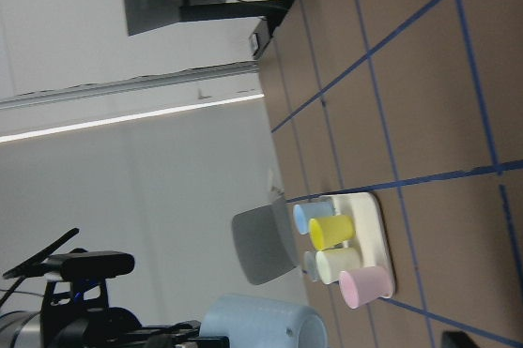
(1) The cup @ (364, 284) width?
Solution: 0.064 meters
(2) What length does the cup @ (364, 284) have?
Solution: 0.104 meters
(3) What's the camera's distance to the cup @ (364, 284)?
Solution: 0.849 meters
